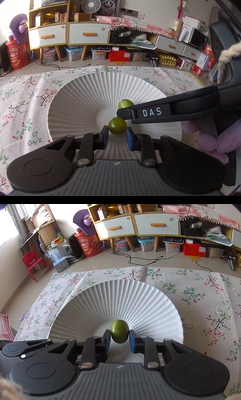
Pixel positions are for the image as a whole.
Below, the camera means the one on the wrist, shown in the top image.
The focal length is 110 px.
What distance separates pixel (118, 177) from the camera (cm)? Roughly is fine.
5
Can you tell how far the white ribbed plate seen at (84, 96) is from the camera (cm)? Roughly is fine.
20
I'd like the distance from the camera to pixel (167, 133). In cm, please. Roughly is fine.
16
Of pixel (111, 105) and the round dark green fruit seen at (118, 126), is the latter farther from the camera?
no
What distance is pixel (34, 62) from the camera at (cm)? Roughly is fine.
91
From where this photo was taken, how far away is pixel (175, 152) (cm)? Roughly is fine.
6
